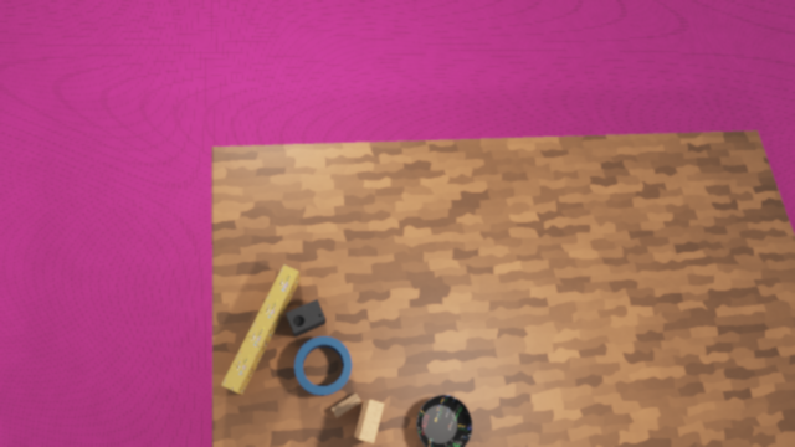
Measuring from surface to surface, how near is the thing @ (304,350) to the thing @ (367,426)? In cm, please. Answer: 4.9
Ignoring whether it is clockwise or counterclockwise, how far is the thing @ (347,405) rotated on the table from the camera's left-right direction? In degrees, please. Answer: 32
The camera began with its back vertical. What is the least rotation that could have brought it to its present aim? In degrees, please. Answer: 69
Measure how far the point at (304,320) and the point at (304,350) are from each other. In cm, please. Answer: 5.5
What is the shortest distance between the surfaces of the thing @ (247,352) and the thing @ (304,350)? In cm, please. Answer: 6.3
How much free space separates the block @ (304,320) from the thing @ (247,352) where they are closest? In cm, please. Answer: 1.0
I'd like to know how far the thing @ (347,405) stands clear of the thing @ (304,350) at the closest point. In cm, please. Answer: 2.1
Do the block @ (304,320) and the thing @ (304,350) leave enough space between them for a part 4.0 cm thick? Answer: No
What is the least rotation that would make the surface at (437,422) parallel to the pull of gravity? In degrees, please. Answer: 90
